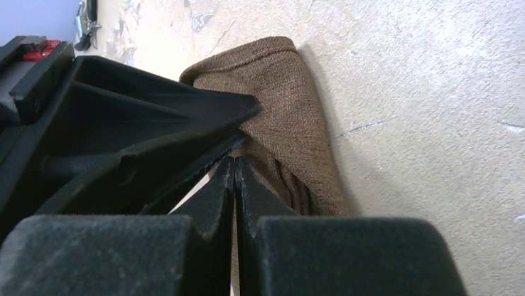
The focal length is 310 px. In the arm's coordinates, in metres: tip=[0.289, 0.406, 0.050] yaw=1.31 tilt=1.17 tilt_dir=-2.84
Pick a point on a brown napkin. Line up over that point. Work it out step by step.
Brown napkin: at (260, 70)
Spot straight below the gripper: (284, 157)
Error right in the picture ≈ 0.009 m (measured in the arm's xy plane; from this camera angle, the point appears left of the landing spot)
Error up in the picture ≈ 0.044 m
Picture right, in the arm's axes = (cos(yaw), sin(yaw)) = (cos(1.31), sin(1.31)) = (0.258, 0.966)
Picture up, in the arm's axes = (-sin(yaw), cos(yaw)) = (-0.966, 0.258)
Move = error right × picture right + error up × picture up = 0.009 × (0.258, 0.966) + 0.044 × (-0.966, 0.258) = (-0.040, 0.020) m
Target = tip + move = (0.289, 0.406) + (-0.040, 0.020) = (0.249, 0.426) m
Length of the move = √((-0.040)² + 0.020²) = 0.045 m
Lined up already (within 0.02 m)? 0.045 ≥ 0.02, so no
